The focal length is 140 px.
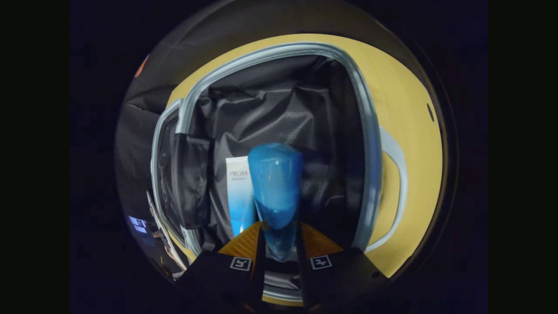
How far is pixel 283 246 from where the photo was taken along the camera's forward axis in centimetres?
11.6

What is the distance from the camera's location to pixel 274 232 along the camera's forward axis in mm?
111

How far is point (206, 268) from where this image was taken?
5.7cm

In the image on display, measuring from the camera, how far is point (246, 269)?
61 mm

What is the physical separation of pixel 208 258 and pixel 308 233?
0.276ft

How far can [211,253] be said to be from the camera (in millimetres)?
72

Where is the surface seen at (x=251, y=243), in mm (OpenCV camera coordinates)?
(-19, 64, 97)

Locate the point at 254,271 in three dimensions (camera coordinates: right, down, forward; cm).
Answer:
(-1.3, 6.8, 6.3)

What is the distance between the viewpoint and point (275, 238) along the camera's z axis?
0.368ft

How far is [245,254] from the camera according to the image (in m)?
0.080

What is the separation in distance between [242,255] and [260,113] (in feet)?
0.614

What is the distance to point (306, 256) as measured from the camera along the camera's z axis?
79mm
